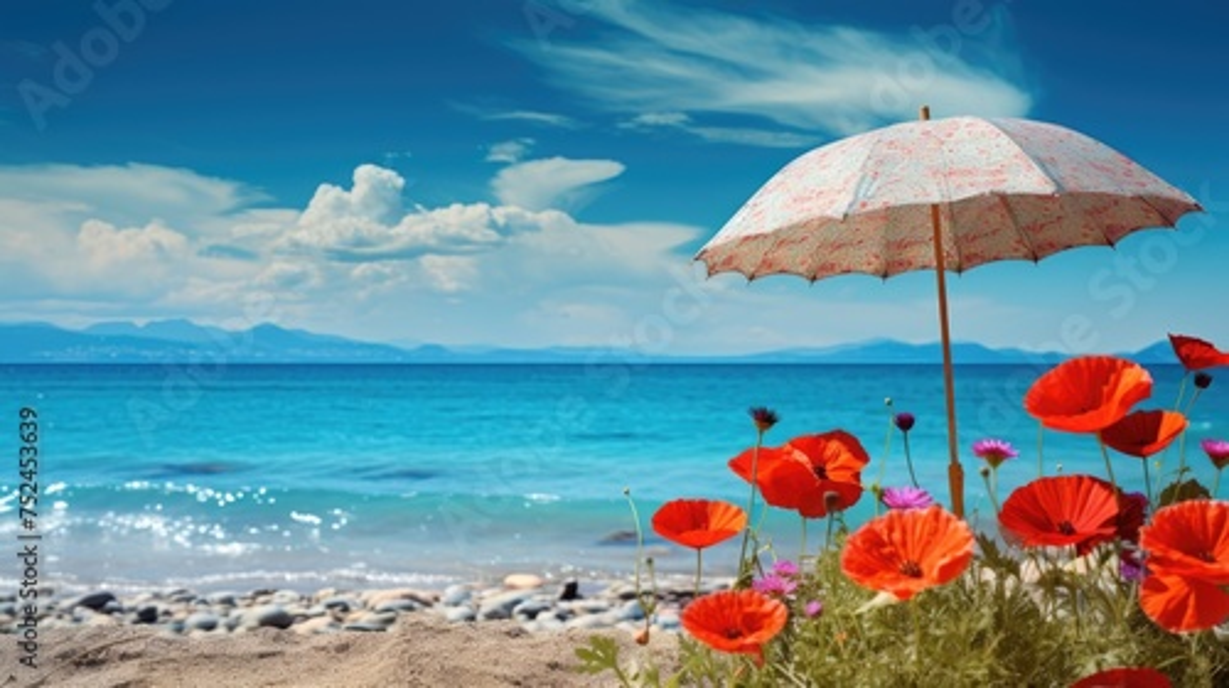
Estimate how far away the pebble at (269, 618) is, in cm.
694.5
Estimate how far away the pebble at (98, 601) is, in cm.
783.8
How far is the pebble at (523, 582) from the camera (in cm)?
886.7
